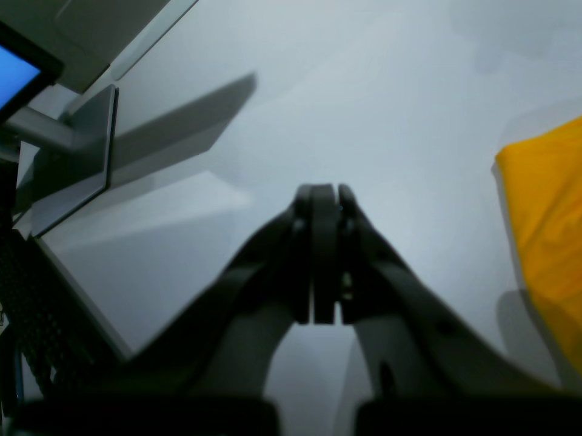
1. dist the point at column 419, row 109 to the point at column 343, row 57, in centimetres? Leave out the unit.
11.6
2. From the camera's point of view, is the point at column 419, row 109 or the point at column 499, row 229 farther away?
point at column 419, row 109
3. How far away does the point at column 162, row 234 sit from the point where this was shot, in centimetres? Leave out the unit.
44.5
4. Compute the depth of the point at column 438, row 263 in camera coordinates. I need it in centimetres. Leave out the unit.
23.5
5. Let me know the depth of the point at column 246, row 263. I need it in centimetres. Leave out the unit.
8.2
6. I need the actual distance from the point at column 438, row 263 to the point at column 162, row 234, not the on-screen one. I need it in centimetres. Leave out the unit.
34.6
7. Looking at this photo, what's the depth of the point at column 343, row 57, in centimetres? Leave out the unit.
34.3
